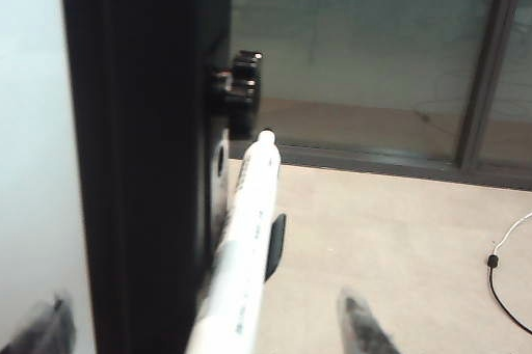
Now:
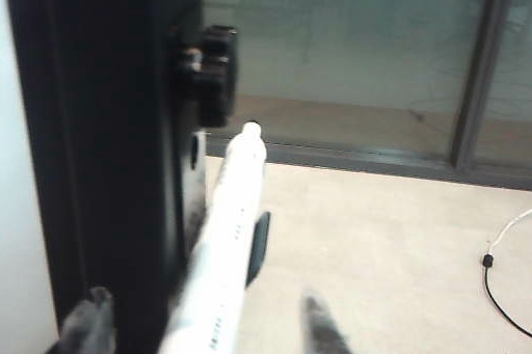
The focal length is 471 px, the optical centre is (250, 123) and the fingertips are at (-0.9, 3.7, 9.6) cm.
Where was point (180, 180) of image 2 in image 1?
[209, 186]
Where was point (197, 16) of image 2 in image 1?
[227, 42]
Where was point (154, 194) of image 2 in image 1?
[188, 200]
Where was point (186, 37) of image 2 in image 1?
[218, 62]
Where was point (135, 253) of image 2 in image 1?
[169, 251]
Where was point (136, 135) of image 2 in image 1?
[175, 148]
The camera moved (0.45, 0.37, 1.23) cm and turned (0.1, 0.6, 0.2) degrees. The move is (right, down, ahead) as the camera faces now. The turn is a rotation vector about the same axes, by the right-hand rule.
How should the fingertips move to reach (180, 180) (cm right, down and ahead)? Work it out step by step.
Match in image 1: (209, 186)
Lens distortion: small
Without the rotation = (209, 186) rotated by (-0.1, -0.6, -0.2) degrees = (204, 187)
Parallax in x = 204 − 180 = 24 px
Pixels from centre = 204 − 250 = -46 px
Depth = (focal length × move right − pixels from centre × move ahead) / parallax = (471 × 0.45 − (-46) × 1.23) / 24 = (211.95 − (-56.58)) / 24 = 268.53 / 24 = 11.2 cm
Right of the camera = (x − centre x) × depth / focal length = (180 − 250) × 11.2 / 471 = -1.7 cm
Down from the camera = (y − centre y) × depth / focal length = (180 − 123) × 11.2 / 471 = 1.4 cm
Offset = (right, down, depth) − fingertips = (-1.7, 1.4, 11.2) − (-0.9, 3.7, 9.6) = (-0.8, -2.3, 1.6) cm
Would closing now pinch that exact spot? no
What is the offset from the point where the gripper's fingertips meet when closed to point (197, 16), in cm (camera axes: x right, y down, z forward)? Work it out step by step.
Match in image 1: (227, 42)
Lens distortion: small
Without the rotation = (227, 42) rotated by (-0.1, -0.6, -0.2) degrees = (222, 43)
Parallax in y = 43 − 16 = 27 px
Pixels from centre = 43 − 123 = -80 px
Depth = (focal length × move down − pixels from centre × move ahead) / parallax = (471 × 0.37 − (-80) × 1.23) / 27 = (174.27 − (-98.4)) / 27 = 272.67 / 27 = 10.1 cm
Right of the camera = (x − centre x) × depth / focal length = (197 − 250) × 10.1 / 471 = -1.1 cm
Down from the camera = (y − centre y) × depth / focal length = (16 − 123) × 10.1 / 471 = -2.3 cm
Offset = (right, down, depth) − fingertips = (-1.1, -2.3, 10.1) − (-0.9, 3.7, 9.6) = (-0.2, -6.0, 0.5) cm
Would closing now pinch that exact spot? no
